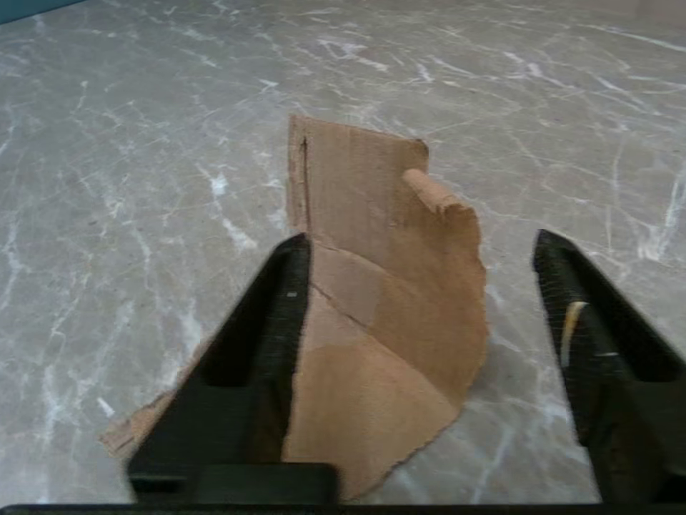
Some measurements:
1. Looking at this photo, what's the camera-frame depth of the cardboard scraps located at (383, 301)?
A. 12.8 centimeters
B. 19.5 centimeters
A
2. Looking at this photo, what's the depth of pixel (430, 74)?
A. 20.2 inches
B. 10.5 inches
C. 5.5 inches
B
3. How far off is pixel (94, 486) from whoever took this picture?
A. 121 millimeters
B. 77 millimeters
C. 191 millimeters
A
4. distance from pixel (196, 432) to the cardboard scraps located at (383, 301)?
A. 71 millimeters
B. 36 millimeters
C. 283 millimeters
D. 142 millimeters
A
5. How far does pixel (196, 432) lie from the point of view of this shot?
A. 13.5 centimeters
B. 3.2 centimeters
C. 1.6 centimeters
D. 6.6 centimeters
D
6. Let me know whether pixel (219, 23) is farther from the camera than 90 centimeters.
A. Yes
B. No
B
